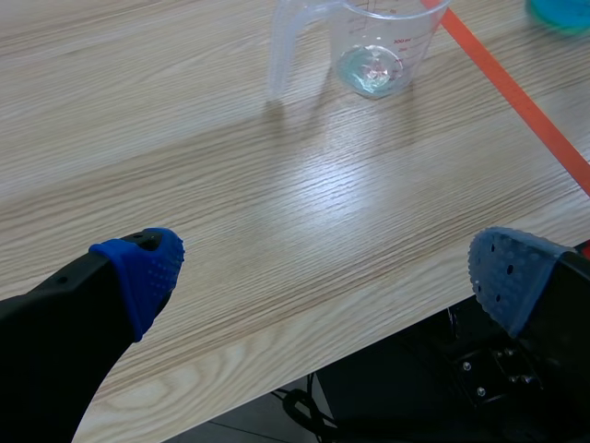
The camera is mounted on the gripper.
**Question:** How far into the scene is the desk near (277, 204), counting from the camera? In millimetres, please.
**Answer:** 269 mm

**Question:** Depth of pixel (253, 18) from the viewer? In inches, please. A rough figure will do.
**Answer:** 14 in

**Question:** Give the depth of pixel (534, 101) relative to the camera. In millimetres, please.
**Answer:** 305 mm

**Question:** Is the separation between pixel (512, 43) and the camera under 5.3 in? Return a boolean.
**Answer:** false

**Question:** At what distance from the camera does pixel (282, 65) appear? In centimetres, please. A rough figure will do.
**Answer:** 28 cm

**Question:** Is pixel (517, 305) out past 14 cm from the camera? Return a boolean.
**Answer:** false

